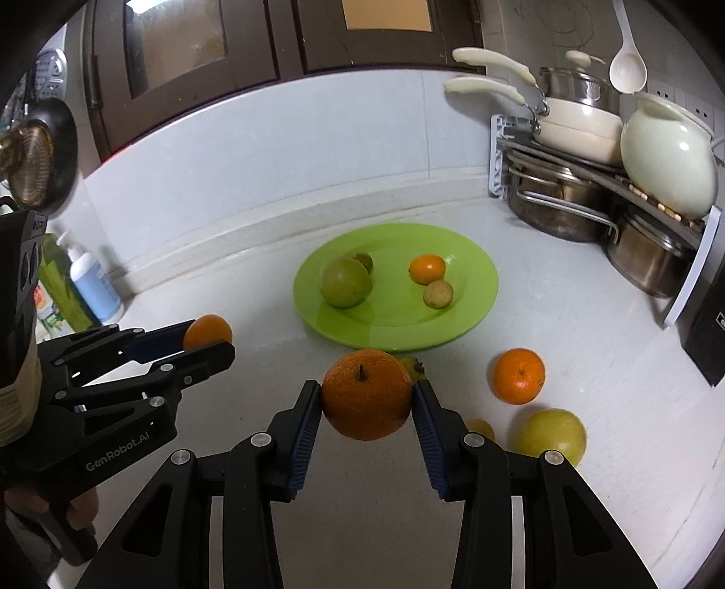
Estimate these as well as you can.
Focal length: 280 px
Of the two objects, the big green fruit at (345, 281) and the small brownish fruit at (437, 294), the one with the shorter real length is the small brownish fruit.
The answer for where the small brownish fruit at (437, 294) is vertically in the image relative to the yellow-green fruit at (551, 435) is up.
Moving the small brownish fruit at (437, 294) over to the yellow-green fruit at (551, 435) requires a horizontal shift in the frame to the right.
The photo shows the big green fruit at (345, 281), relative to the green plate at (476, 308), on the left.
